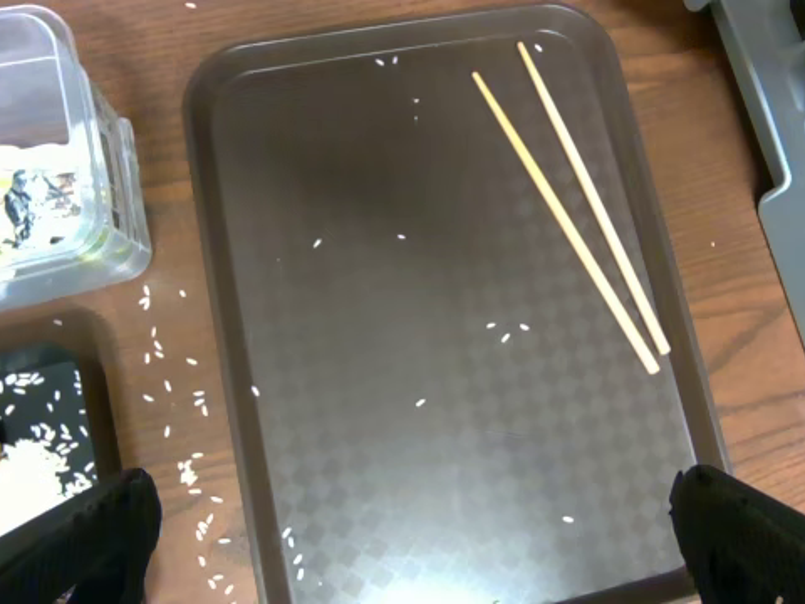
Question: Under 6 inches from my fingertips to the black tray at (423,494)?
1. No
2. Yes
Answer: 1.

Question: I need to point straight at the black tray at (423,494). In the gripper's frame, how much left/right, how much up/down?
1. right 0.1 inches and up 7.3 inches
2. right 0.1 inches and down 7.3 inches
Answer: 2.

